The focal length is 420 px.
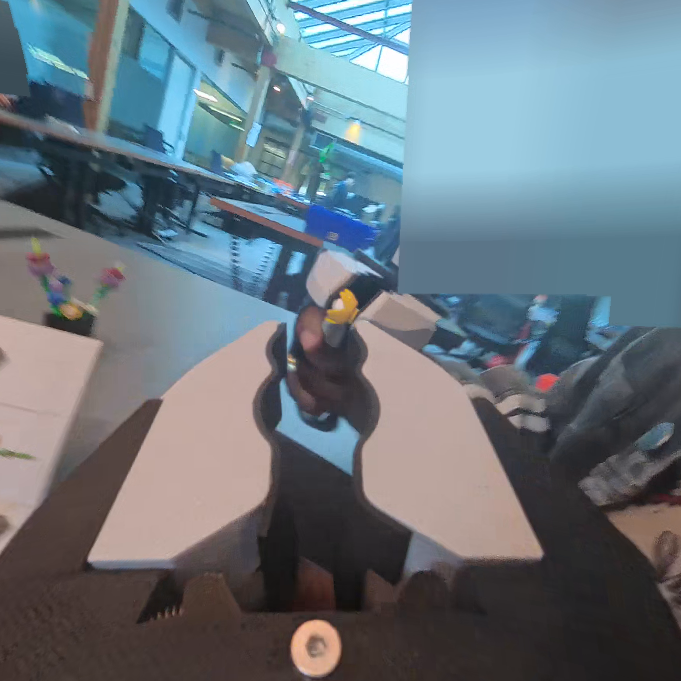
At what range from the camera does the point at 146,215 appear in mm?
4028

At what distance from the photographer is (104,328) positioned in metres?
0.438

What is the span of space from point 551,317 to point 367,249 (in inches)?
86.97

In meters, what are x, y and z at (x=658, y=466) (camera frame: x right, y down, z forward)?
(0.137, 0.055, 0.188)

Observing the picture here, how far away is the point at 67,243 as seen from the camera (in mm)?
677

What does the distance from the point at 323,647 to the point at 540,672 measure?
0.081ft

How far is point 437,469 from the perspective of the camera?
0.252 ft

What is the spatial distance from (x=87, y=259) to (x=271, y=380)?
0.669 meters

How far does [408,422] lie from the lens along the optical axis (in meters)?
0.087

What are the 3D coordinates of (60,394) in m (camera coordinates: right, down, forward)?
(-0.161, 0.031, 0.234)

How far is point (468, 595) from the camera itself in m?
0.061

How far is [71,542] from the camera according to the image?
6.2 cm

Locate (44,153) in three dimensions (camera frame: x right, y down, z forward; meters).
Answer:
(-1.651, -1.038, 2.327)

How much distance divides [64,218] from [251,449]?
368.6 centimetres

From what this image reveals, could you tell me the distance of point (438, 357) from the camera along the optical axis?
399 mm

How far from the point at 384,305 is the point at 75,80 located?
5.279 meters

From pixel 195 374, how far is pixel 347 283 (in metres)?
0.088

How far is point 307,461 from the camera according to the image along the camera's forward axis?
1.039 feet
